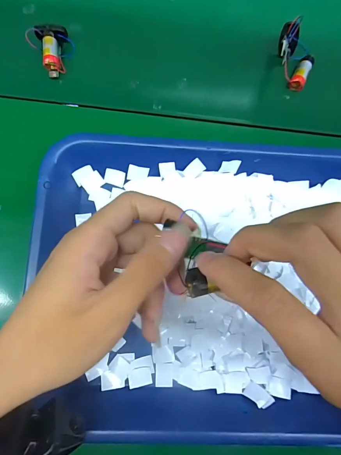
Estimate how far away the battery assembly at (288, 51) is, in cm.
31.8
